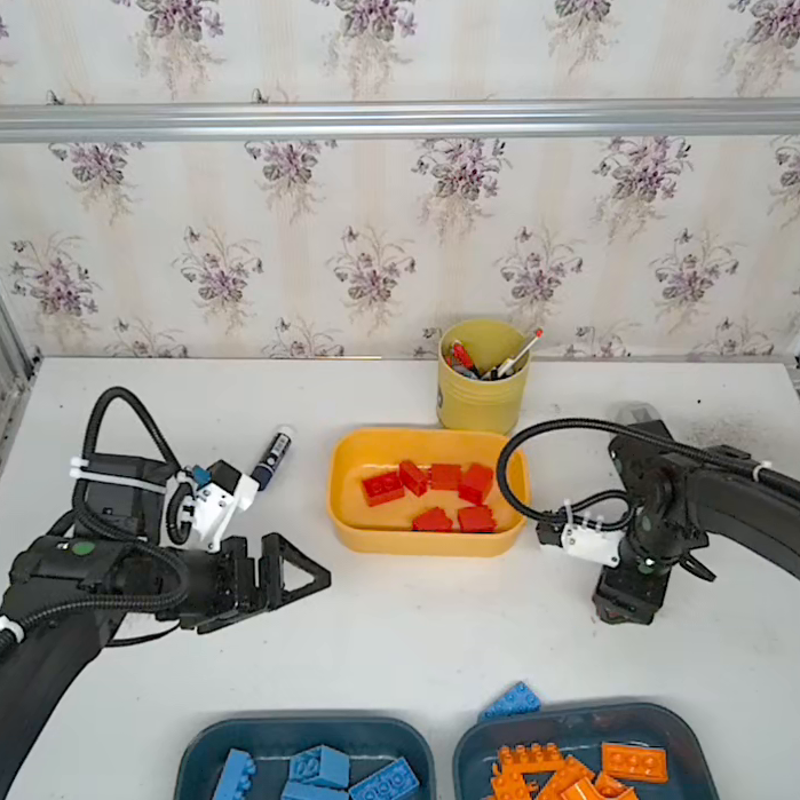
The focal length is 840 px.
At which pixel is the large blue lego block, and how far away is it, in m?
(395, 779), 0.831 m
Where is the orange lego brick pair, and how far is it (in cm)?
(650, 765), 84.7 cm
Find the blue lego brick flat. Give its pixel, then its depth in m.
(238, 770), 0.822 m
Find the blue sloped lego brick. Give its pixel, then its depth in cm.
(327, 766), 82.9 cm
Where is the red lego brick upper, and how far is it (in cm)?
(381, 490), 106.3 cm
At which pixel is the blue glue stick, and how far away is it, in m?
(279, 445), 1.113 m
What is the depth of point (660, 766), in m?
0.848
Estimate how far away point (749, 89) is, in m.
0.994
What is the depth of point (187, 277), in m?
1.169
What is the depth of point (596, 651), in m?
0.947
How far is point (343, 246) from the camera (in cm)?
114.8
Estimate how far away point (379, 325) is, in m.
1.241
